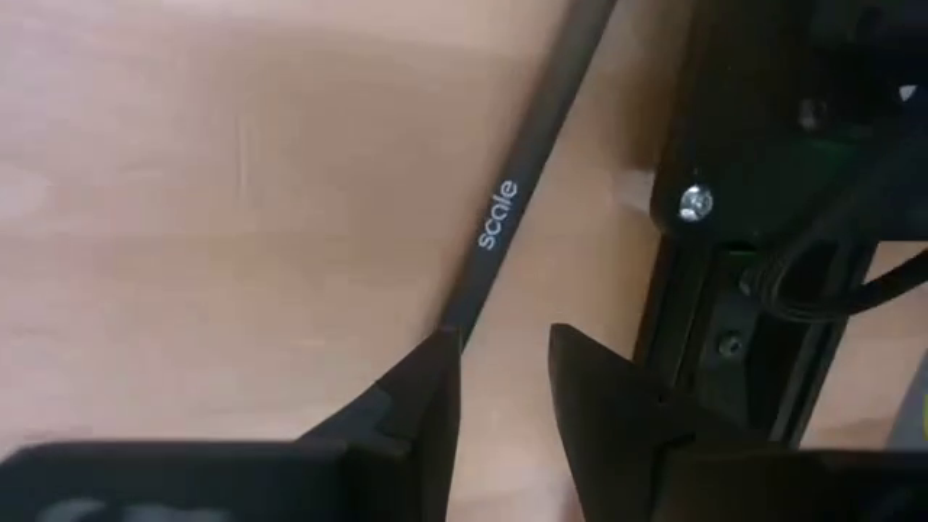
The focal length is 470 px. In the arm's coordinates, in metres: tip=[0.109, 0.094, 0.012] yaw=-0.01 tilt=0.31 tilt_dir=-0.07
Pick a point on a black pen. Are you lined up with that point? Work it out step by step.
Black pen: at (518, 196)
Spot straight below the gripper: (478, 299)
Offset right in the picture: about 0.010 m
Offset up in the picture: about 0.027 m
Picture right, in the arm's axes = (cos(yaw), sin(yaw)) = (cos(-0.01), sin(-0.01)) = (1.000, -0.010)
Picture up, in the arm's axes = (-sin(yaw), cos(yaw)) = (0.010, 1.000)
Move = offset right * picture right + offset up * picture up = 0.010 * (1.000, -0.010) + 0.027 * (0.010, 1.000) = (0.010, 0.027) m
New position = tip + move = (0.109, 0.094) + (0.010, 0.027) = (0.119, 0.121) m
Length of the move = sqrt(0.010^2 + 0.027^2) = 0.029 m
Lined up (within 0.02 m)? 0.029 >= 0.02, so no
